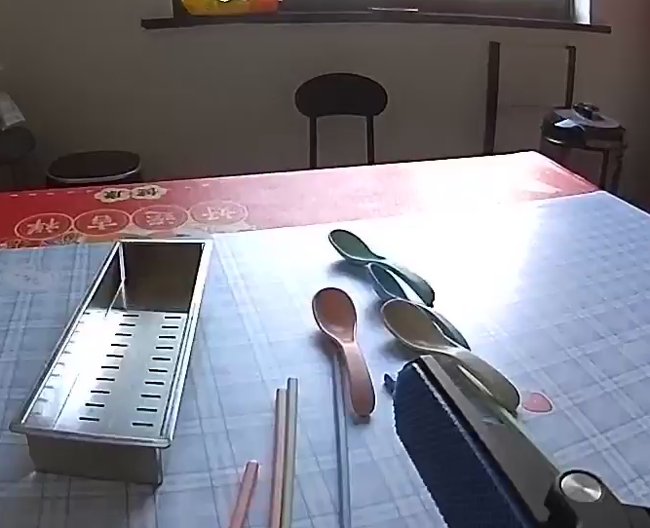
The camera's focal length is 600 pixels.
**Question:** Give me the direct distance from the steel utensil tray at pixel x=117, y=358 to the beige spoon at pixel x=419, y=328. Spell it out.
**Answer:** twenty-five centimetres

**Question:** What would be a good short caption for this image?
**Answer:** Spoons and metal tray on a plaid tablecloth

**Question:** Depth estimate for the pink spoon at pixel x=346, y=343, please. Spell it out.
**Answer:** forty-six centimetres

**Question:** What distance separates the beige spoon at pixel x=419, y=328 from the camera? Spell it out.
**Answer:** fifty centimetres

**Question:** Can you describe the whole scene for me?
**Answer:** A table with a blue plaid cover and a red strip along its far side holds a slotted metal tray, four spoons in different colours and several thin sticks that look like chopsticks or straws. A dark ribbed gripper finger reaches in from the lower right. Behind the table are a dark chair, some stools and a wall with a window ledge, with bright light glaring off the tabletop.

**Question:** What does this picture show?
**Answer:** It shows a gripper reaching over a plaid-covered table set with colourful spoons, thin sticks and a metal tray.

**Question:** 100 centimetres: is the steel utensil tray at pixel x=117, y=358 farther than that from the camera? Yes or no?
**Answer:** no

